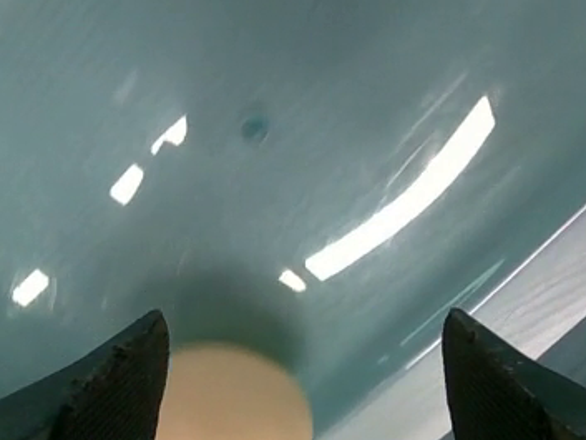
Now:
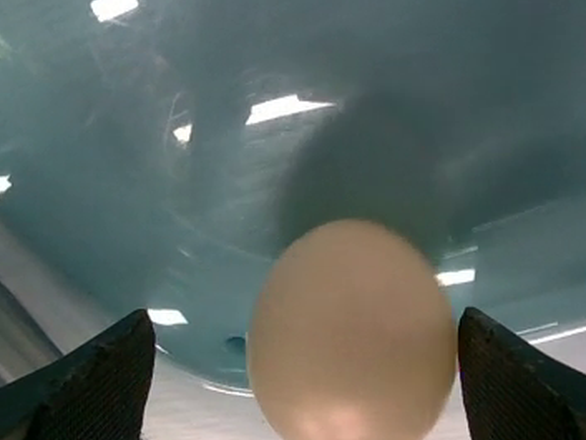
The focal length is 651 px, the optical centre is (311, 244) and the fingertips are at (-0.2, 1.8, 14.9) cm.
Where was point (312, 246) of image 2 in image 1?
[200, 353]
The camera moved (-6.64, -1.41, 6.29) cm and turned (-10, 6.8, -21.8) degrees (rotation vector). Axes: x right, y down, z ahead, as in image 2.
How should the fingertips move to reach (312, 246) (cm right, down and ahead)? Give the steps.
Match in image 1: (200, 353)
Lens distortion: small
With the camera's turn undone = (200, 353) rotated by (10, -6.8, 21.8) degrees = (109, 178)
Disparity in x = 109 − 312 = -203 px
Pixels from centre = 109 − 311 = -202 px
Depth = (focal length × move right − pixels from centre × move ahead) ÷ disparity = (651 × (-6.64) − (-202) × 6.29) ÷ (-203) = (-4322.64 − (-1270.58)) ÷ (-203) = -3052.06 ÷ (-203) = 15.0 cm
Right of the camera = (x − centre x) × depth ÷ focal length = (312 − 311) × 15.0 ÷ 651 = 0.0 cm
Down from the camera = (y − centre y) × depth ÷ focal length = (246 − 244) × 15.0 ÷ 651 = 0.0 cm
Offset = (right, down, depth) − fingertips = (0.0, 0.0, 15.0) − (-0.2, 1.8, 14.9) = (0.2, -1.8, 0.1) cm
Between the fingers? maybe
